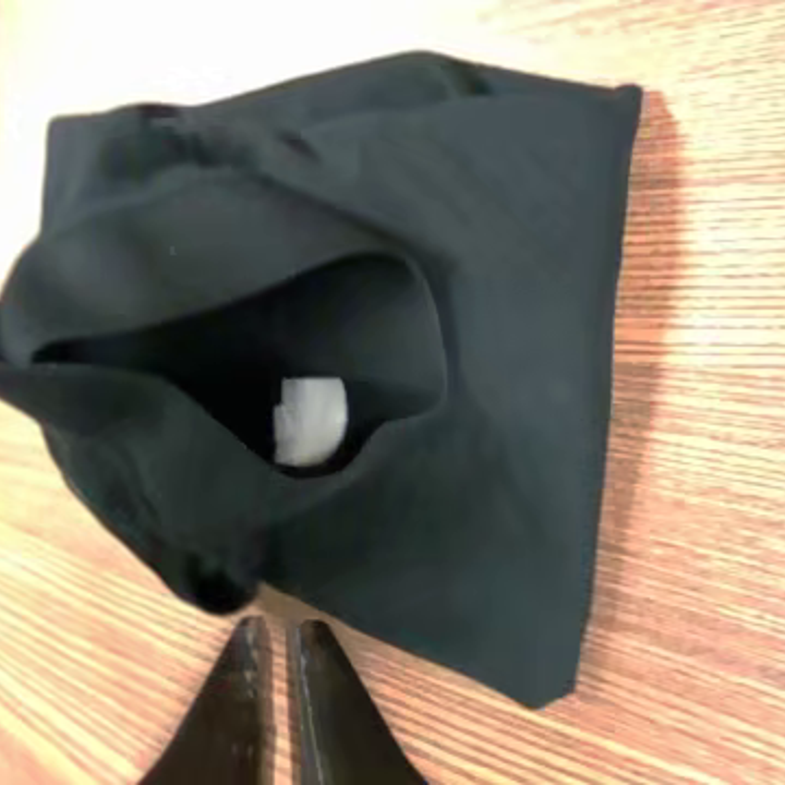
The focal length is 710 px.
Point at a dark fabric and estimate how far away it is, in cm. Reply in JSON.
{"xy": [347, 225], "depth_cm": 22.6}
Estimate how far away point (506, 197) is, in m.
0.214
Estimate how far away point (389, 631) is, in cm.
25.2
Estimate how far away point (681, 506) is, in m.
0.205
